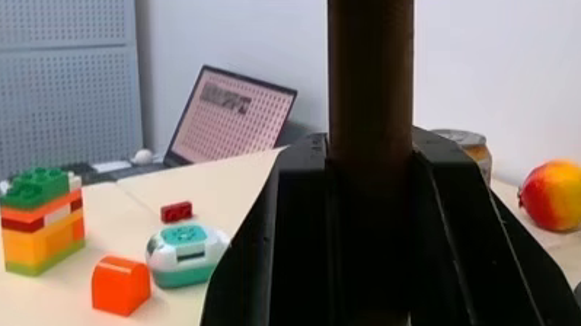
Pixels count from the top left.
the orange block at x=121, y=285, width ~44 mm
If I'm looking through this camera, how far away is the orange block at x=121, y=285? ~448 mm
